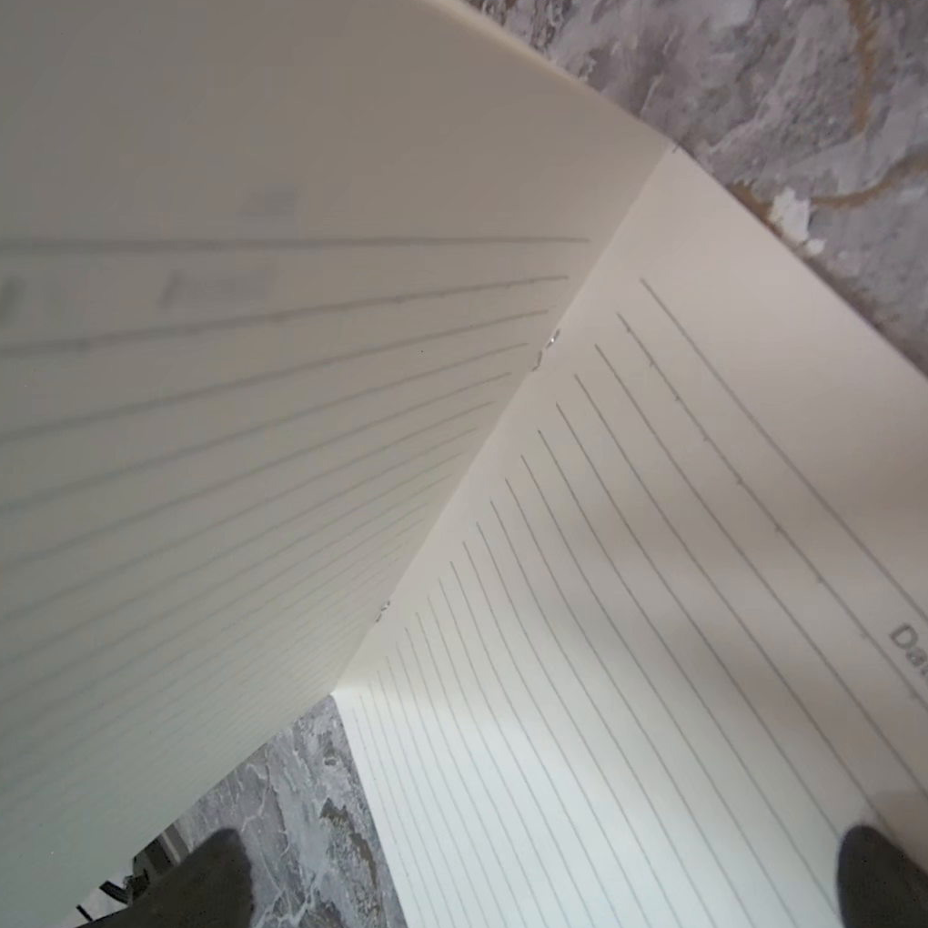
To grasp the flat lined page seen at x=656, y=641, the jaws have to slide right.
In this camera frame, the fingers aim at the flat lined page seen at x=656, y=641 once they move up.
